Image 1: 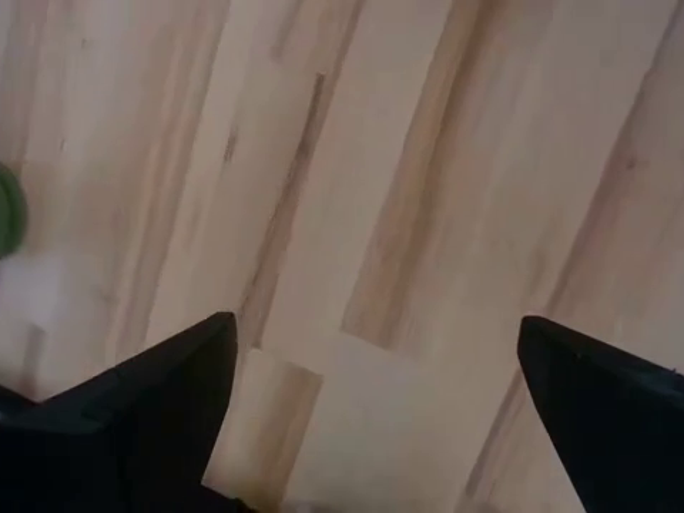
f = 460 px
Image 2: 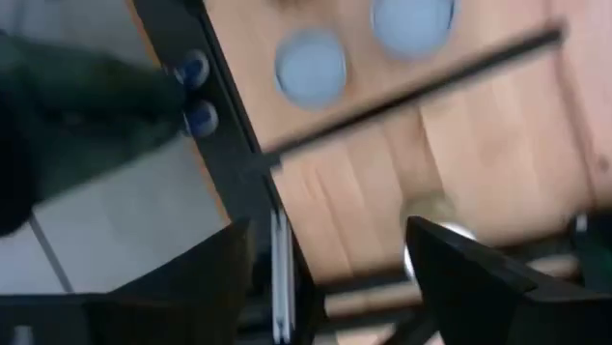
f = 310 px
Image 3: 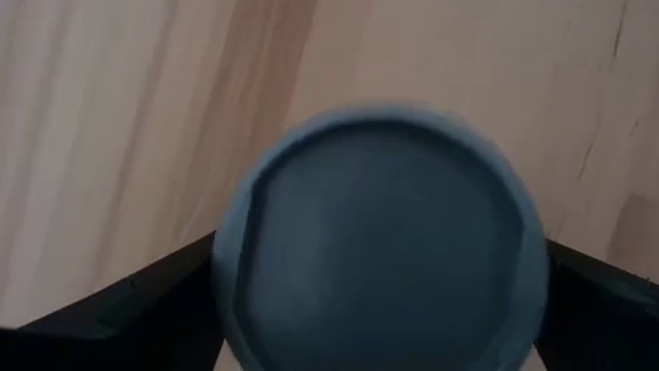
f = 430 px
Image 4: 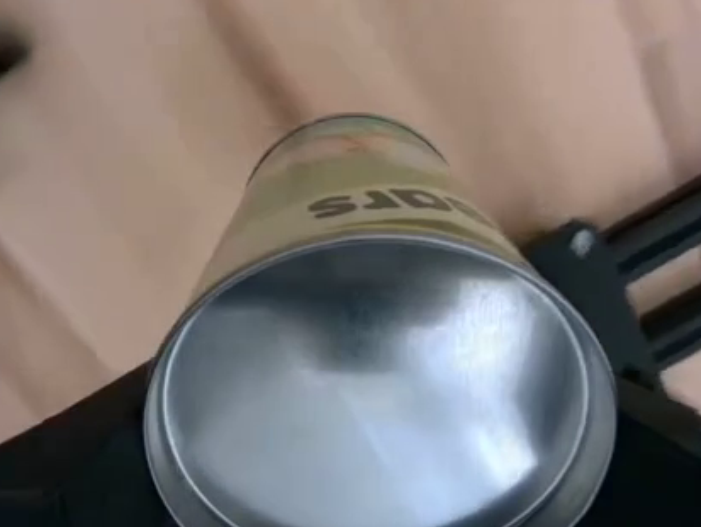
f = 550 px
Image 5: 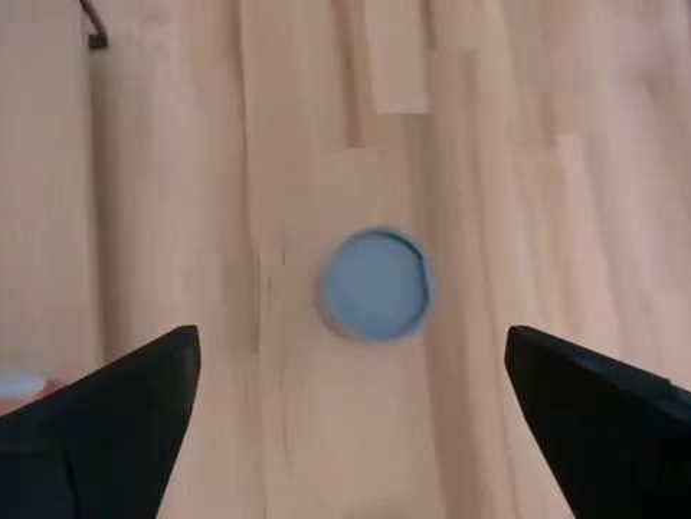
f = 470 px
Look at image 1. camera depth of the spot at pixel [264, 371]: 27.4cm
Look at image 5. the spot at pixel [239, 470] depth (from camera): 28.7cm
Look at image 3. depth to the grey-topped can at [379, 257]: 8.6cm
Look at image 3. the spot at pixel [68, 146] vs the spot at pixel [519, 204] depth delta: 7.3cm
